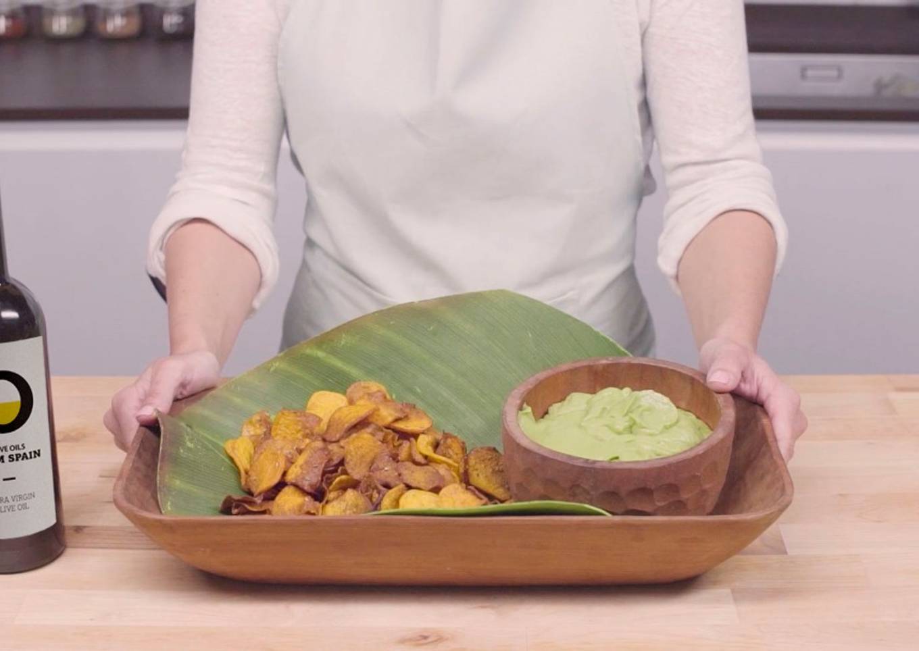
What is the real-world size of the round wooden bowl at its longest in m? 0.15 meters.
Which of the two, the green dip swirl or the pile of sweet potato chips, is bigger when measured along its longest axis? The pile of sweet potato chips.
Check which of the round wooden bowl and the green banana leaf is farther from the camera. The green banana leaf.
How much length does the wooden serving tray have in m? 0.44 meters.
